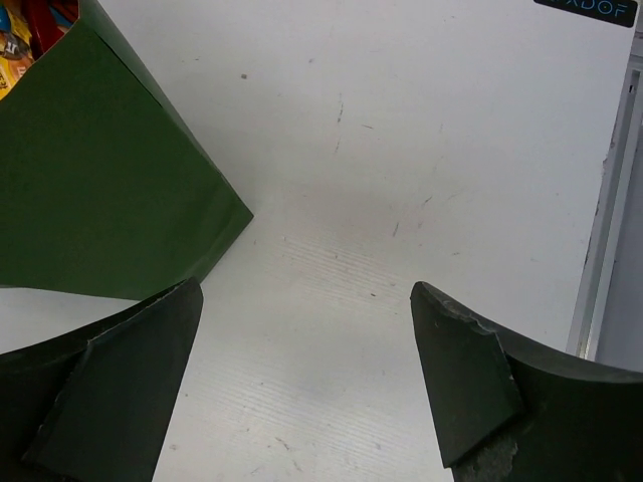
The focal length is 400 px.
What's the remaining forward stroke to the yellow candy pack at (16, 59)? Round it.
Around 3 inches
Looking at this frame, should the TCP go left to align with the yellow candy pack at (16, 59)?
Yes
